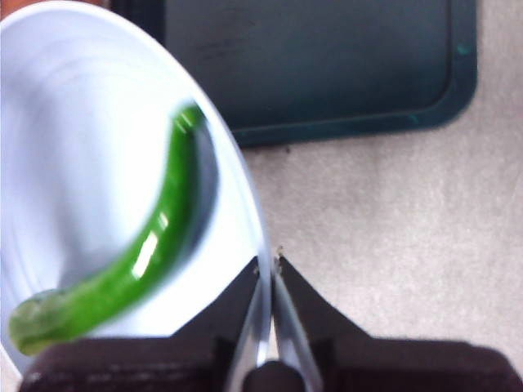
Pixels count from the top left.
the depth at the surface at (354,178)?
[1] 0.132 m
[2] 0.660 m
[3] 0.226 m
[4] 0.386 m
[3] 0.226 m
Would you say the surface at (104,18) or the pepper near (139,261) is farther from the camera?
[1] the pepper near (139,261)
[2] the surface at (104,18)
[1] the pepper near (139,261)
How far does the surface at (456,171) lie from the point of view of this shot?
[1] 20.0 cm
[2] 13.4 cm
[1] 20.0 cm
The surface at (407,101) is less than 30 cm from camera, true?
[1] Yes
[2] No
[1] Yes
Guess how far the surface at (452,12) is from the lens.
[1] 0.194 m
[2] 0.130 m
[1] 0.194 m
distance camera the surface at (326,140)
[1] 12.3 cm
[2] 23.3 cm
[2] 23.3 cm
